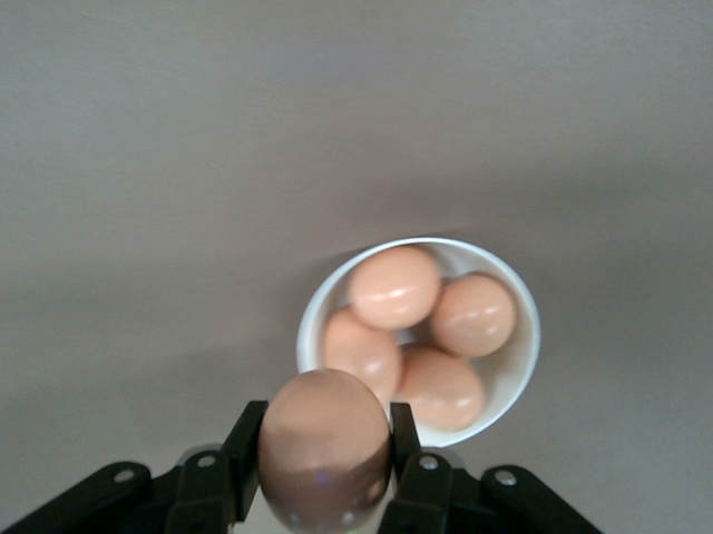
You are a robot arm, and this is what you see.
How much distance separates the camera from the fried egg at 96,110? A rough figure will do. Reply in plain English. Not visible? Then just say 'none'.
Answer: none
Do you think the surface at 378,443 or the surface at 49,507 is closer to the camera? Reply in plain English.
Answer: Between the surface at 378,443 and the surface at 49,507, the one that comes first in depth is the surface at 49,507.
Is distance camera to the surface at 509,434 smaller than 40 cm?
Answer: Yes.
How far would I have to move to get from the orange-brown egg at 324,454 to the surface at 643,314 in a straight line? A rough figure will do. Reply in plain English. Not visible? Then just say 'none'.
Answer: Measured in 3D, the distance from the orange-brown egg at 324,454 to the surface at 643,314 is 24 cm.
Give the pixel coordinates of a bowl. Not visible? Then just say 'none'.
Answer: 530,334
